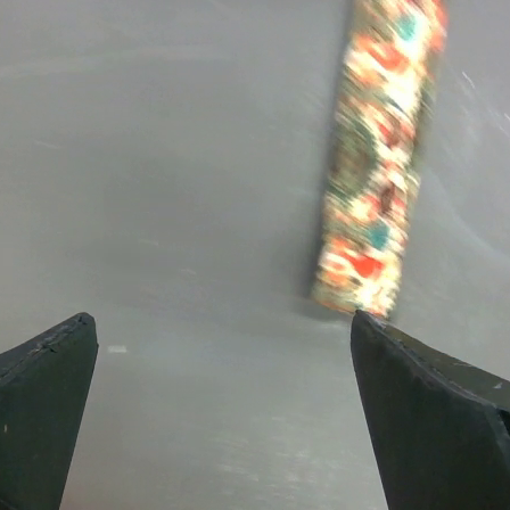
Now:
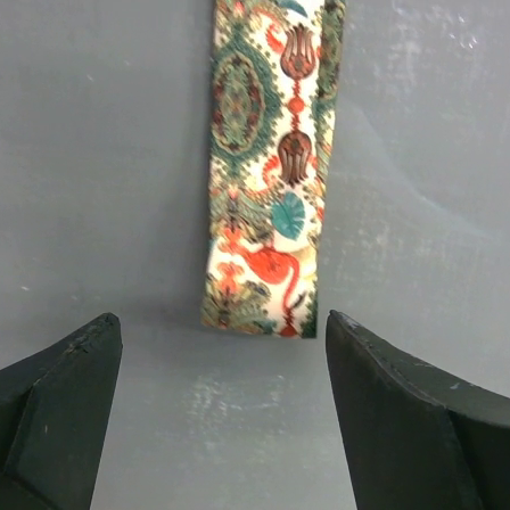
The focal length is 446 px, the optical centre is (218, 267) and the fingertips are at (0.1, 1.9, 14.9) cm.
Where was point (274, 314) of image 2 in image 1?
[362, 298]
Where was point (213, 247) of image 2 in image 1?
[323, 249]
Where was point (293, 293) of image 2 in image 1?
[378, 285]
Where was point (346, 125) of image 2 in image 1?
[426, 185]
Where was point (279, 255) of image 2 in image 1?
[370, 260]
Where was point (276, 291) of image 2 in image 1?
[366, 283]
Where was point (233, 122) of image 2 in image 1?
[345, 172]
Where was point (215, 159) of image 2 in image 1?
[330, 195]
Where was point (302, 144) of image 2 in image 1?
[393, 190]
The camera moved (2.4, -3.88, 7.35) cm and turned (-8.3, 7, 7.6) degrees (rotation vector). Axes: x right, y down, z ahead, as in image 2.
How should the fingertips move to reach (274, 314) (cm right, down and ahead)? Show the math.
Match in image 1: (362, 298)
Lens distortion: small
With the camera's turn undone = (362, 298) rotated by (8.3, -7, -7.6) degrees = (303, 218)
Disparity in y = 218 - 314 = -96 px
Pixels from centre = 218 - 267 = -49 px
Depth = (focal length * move down - pixels from centre * move ahead) / disparity = (446 * (-3.88) - (-49) * 7.35) / (-96) = (-1730.48 - (-360.15)) / (-96) = -1370.33 / (-96) = 14.3 cm
Right of the camera = (x - centre x) * depth / focal length = (274 - 218) * 14.3 / 446 = 1.8 cm
Down from the camera = (y - centre y) * depth / focal length = (314 - 267) * 14.3 / 446 = 1.5 cm
Offset = (right, down, depth) - fingertips = (1.8, 1.5, 14.3) - (0.1, 1.9, 14.9) = (1.7, -0.4, -0.6) cm
If I closed now, would that point be between the fingertips? yes
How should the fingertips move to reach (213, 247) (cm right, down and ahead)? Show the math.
Match in image 1: (323, 249)
Lens distortion: small
With the camera's turn undone = (323, 249) rotated by (8.3, -7, -7.6) degrees = (261, 174)
Disparity in y = 174 - 247 = -73 px
Pixels from centre = 174 - 267 = -93 px
Depth = (focal length * move down - pixels from centre * move ahead) / disparity = (446 * (-3.88) - (-93) * 7.35) / (-73) = (-1730.48 - (-683.55)) / (-73) = -1046.93 / (-73) = 14.3 cm
Right of the camera = (x - centre x) * depth / focal length = (213 - 218) * 14.3 / 446 = -0.2 cm
Down from the camera = (y - centre y) * depth / focal length = (247 - 267) * 14.3 / 446 = -0.6 cm
Offset = (right, down, depth) - fingertips = (-0.2, -0.6, 14.3) - (0.1, 1.9, 14.9) = (-0.3, -2.5, -0.6) cm
If I closed now, would that point be between the fingertips? no
